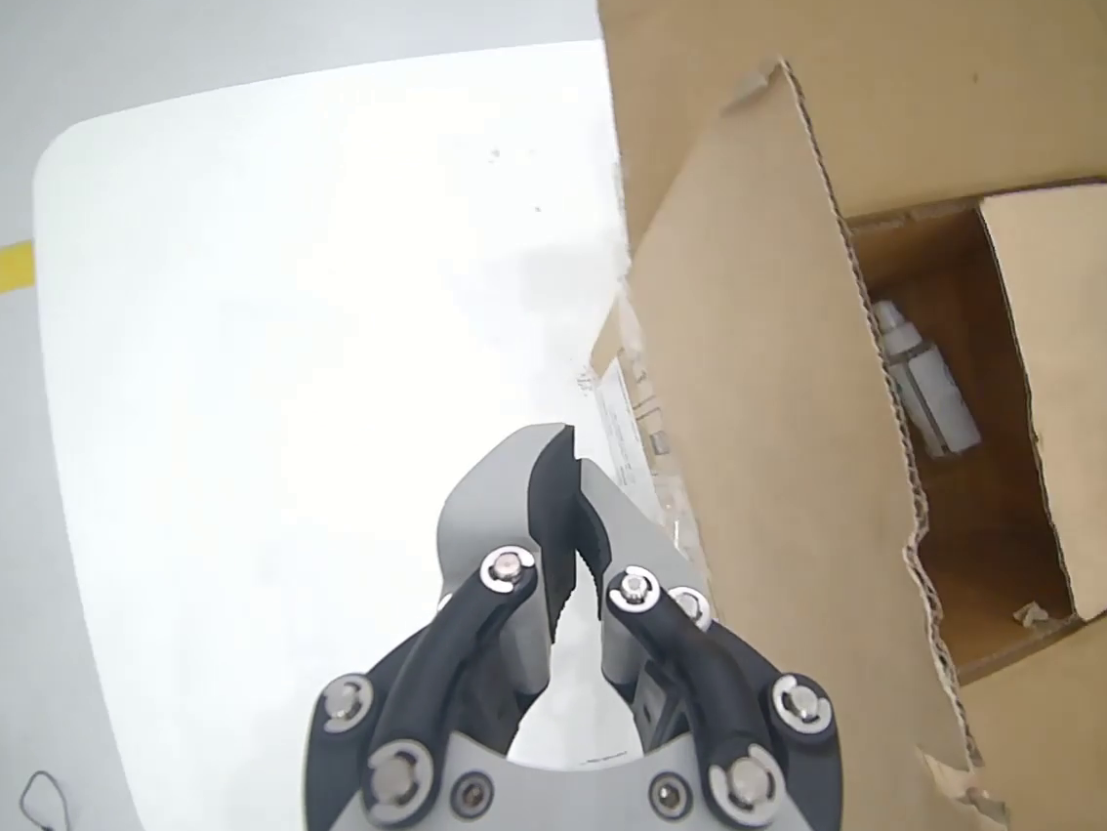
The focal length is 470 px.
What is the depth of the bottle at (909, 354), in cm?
37.0
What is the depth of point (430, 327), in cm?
35.6
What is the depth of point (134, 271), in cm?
33.1
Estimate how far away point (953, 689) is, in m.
0.093
